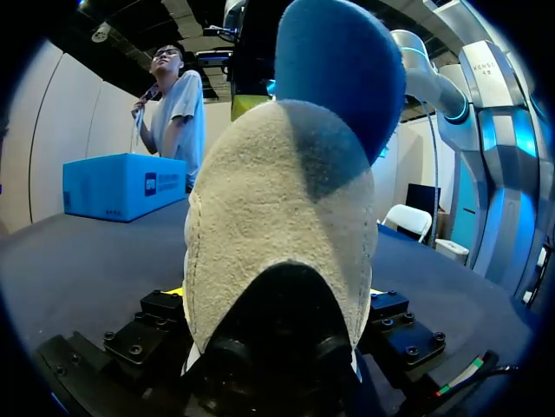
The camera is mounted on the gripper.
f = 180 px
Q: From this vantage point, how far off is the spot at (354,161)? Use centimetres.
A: The depth of the spot at (354,161) is 6.3 cm.
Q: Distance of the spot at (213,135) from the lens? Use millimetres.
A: In camera coordinates, the spot at (213,135) has a depth of 2178 mm.
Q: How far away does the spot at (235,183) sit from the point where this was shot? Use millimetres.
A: Measured from the camera, the spot at (235,183) is 61 mm away.
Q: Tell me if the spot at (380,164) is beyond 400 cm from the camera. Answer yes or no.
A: No
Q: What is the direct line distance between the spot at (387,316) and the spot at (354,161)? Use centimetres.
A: A straight line from the spot at (387,316) to the spot at (354,161) would be 7.6 cm long.
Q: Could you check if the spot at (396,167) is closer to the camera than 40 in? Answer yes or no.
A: No
